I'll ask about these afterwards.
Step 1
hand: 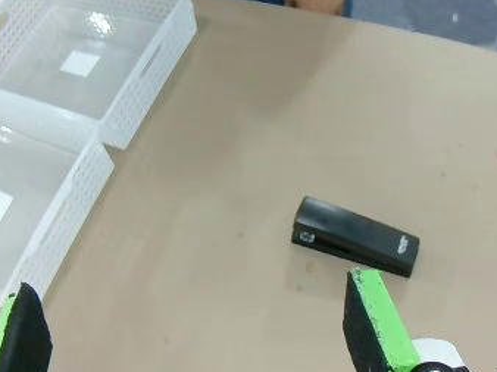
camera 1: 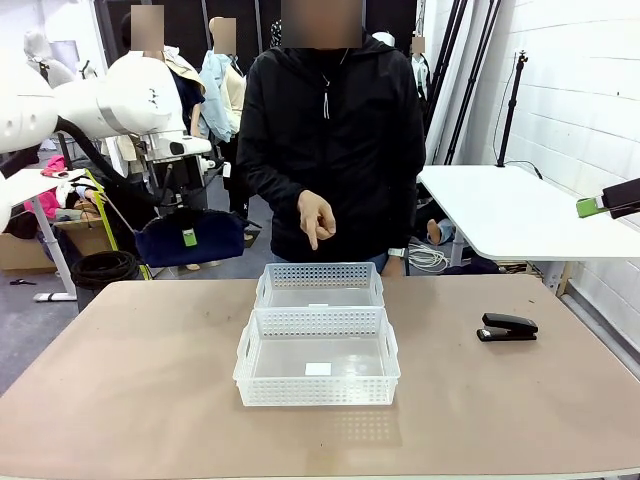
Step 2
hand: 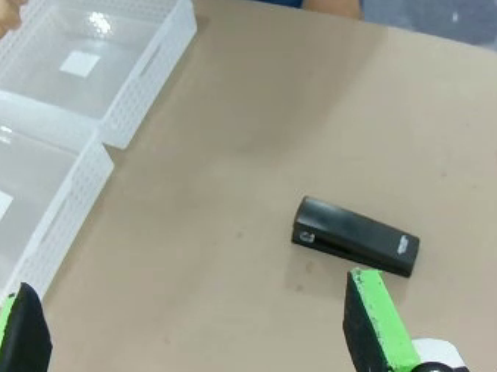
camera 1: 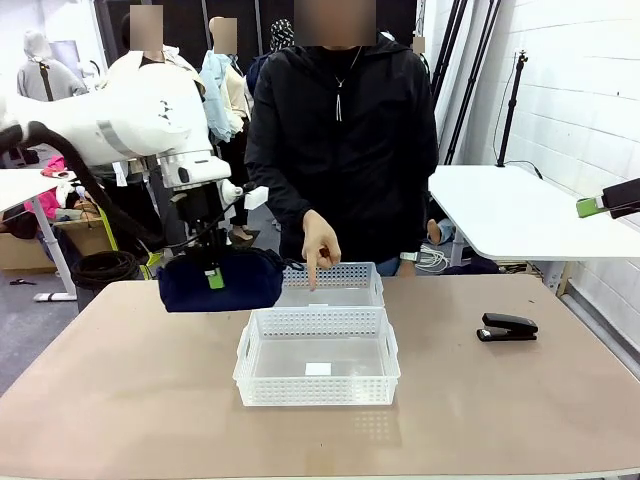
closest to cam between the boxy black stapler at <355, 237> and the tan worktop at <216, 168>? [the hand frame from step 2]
boxy black stapler

